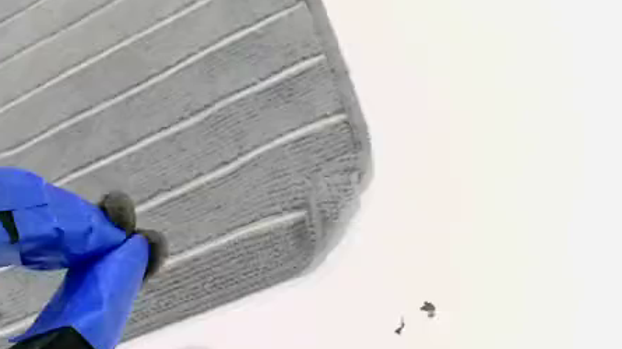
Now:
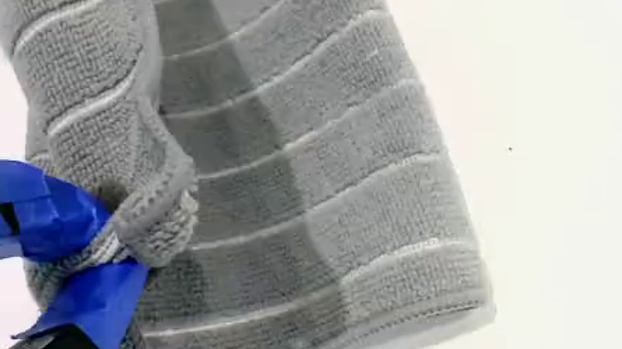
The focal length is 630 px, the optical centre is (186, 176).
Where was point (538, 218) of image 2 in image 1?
[212, 321]
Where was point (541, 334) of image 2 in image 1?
out of view
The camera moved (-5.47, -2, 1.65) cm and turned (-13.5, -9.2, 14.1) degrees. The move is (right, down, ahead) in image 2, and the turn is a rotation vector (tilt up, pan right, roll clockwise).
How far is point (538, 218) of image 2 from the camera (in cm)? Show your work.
Same point in image 1: (212, 321)
Lens distortion: small
With the camera's turn undone = (212, 321) rotated by (13.5, 9.2, -14.1) degrees = (329, 150)
Shift in x = 329 - 538 = -209 px
Pixels from centre = 329 - 186 = 143 px
Depth = (focal length * move right - pixels from centre * move ahead) / shift = (630 * (-5.47) - 143 * 1.65) / (-209) = (-3446.1 - 235.95) / (-209) = -3682.05 / (-209) = 17.6 cm
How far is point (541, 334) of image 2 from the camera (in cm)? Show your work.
Same point in image 1: out of view, so can't triangulate
Depth by eye: about 17.5 cm
